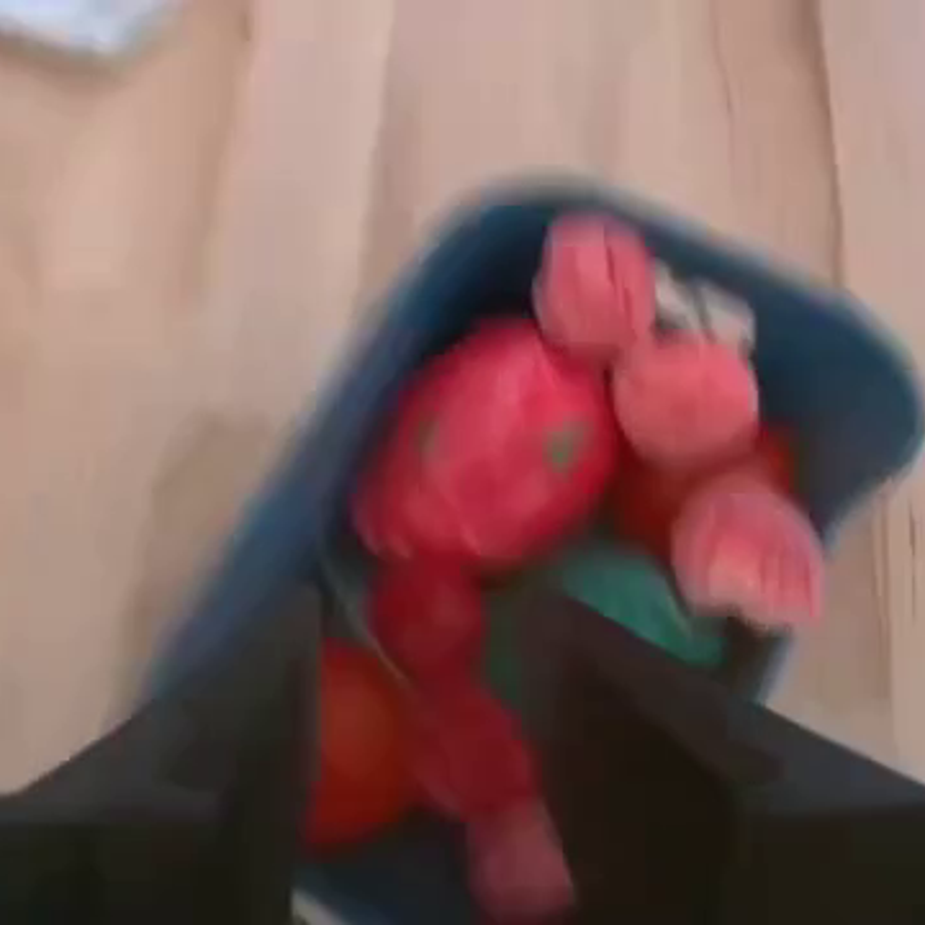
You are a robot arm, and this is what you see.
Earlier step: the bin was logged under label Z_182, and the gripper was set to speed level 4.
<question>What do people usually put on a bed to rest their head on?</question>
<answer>A pillow</answer>
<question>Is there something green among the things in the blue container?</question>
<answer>Yes, there is something green in the container.</answer>
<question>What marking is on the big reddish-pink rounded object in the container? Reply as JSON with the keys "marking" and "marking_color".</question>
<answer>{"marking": "spots", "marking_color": "green"}</answer>
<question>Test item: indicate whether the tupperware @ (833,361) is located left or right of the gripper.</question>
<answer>Right</answer>
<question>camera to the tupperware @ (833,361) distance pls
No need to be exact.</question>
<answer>About 7 inches</answer>
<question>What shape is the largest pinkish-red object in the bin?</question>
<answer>It is rounded, roughly like an egg.</answer>
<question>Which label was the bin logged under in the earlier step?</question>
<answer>The bin was logged under label Z_182.</answer>
